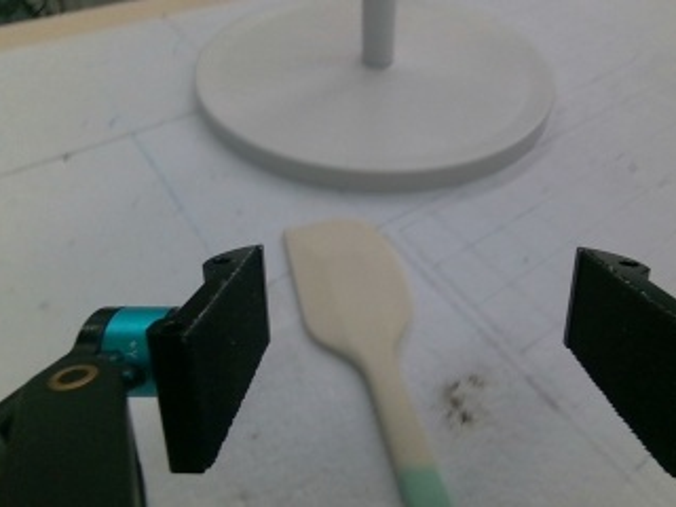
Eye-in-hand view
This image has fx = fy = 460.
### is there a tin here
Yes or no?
no

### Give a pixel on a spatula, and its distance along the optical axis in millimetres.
(370,349), 163 millimeters

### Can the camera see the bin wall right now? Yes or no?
no

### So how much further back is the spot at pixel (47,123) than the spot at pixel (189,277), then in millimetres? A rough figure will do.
70 millimeters

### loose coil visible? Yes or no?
no

